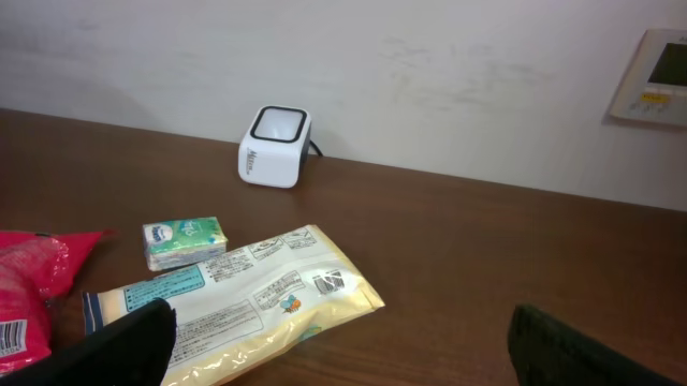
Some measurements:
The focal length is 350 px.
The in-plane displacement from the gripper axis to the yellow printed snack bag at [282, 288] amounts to 49 mm to the left and 124 mm down.
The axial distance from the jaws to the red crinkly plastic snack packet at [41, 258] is 154 mm.
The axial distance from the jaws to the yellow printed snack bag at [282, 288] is 159 mm.
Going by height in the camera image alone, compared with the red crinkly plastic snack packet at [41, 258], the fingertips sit lower.
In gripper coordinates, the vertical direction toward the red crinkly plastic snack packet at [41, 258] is down.
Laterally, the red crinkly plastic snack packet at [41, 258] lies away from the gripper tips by 239 mm to the left.
